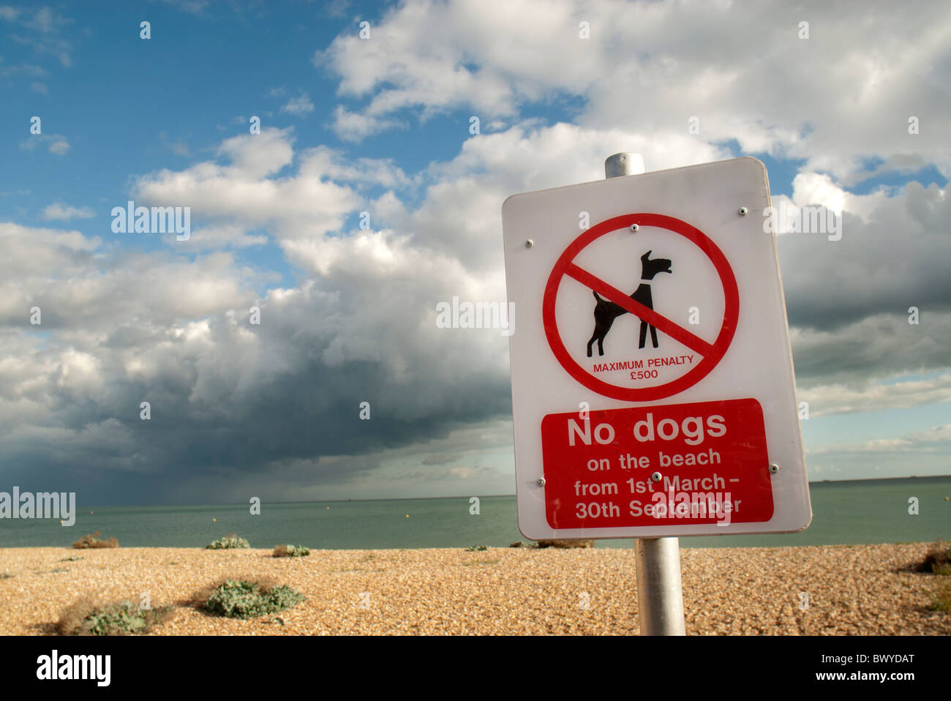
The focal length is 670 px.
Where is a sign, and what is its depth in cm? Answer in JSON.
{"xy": [653, 358], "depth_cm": 100.2}
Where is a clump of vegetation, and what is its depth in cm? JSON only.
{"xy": [110, 618], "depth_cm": 426.7}
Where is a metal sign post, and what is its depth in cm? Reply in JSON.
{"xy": [653, 549], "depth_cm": 94.3}
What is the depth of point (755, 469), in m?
0.950
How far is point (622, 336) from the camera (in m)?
1.030
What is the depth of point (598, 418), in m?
1.002
